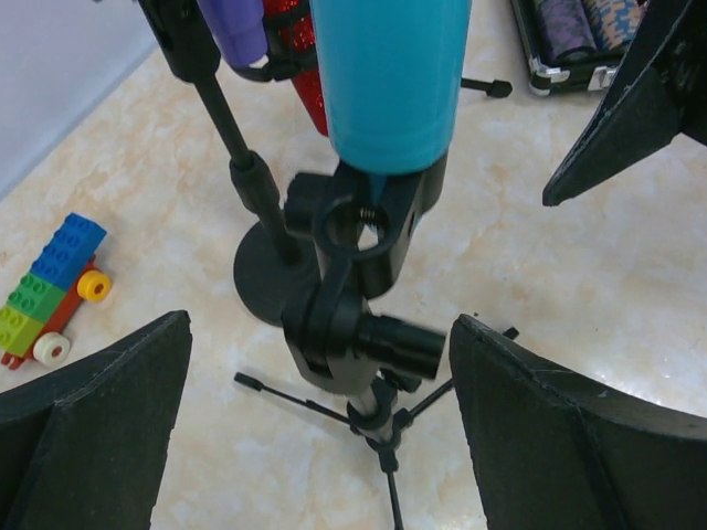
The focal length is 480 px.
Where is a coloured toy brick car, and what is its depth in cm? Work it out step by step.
Location: (64, 281)
Endpoints: (9, 367), (105, 231)
Size in pixels = √((105 - 9)² + (367 - 231)²) = 166 px
Actual size ≈ 14.3 cm
Depth = focal length · actual size / size in pixels = 480 · 14.3 / 166 = 41.3 cm
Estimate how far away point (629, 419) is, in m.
0.071
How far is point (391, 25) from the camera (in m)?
0.089
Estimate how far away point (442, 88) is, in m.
0.102
